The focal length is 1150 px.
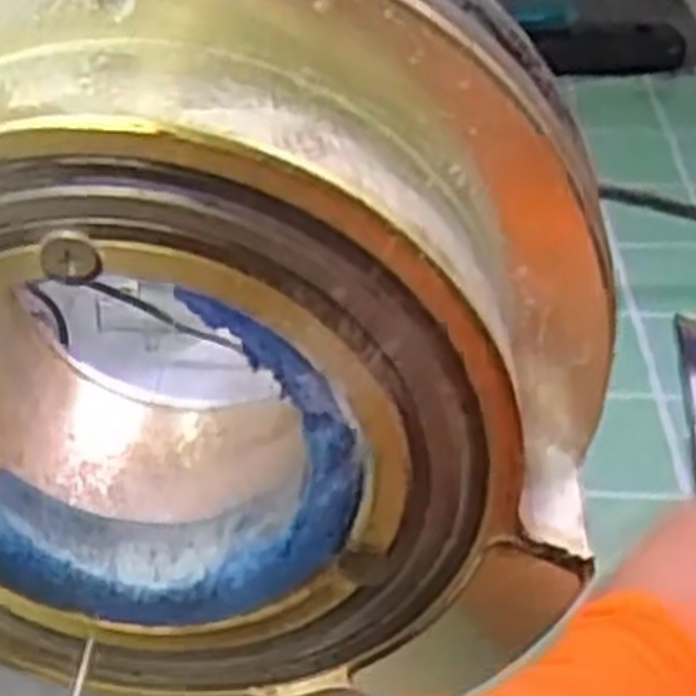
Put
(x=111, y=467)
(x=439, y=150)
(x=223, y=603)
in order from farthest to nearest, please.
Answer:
(x=111, y=467)
(x=223, y=603)
(x=439, y=150)

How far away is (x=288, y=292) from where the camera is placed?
12.6 cm

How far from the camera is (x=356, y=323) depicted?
0.421ft

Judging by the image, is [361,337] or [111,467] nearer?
[361,337]

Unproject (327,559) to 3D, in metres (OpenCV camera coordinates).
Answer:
(-0.003, 0.028, 0.152)

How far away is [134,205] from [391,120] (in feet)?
0.11

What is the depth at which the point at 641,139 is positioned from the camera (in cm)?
54.0

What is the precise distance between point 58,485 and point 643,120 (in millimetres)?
424

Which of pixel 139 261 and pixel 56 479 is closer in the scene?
pixel 139 261

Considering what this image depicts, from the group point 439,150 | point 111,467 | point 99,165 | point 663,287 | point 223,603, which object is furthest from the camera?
point 663,287

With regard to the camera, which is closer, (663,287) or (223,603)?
(223,603)

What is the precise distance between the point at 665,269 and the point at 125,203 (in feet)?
1.20

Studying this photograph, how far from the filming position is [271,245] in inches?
4.84

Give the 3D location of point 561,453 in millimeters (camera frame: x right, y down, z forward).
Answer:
(29, 15, 164)

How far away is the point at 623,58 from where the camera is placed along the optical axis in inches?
22.74

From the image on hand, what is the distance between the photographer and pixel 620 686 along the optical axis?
0.390 feet

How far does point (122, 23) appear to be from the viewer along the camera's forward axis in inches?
5.10

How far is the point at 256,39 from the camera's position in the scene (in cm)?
13.0

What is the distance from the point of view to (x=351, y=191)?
0.12 m

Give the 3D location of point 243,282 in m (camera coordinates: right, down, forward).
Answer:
(-0.012, -0.007, 0.126)

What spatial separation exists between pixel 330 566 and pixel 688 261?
33.9 cm

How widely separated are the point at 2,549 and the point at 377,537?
5.2 cm

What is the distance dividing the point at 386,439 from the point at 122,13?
5.7 cm
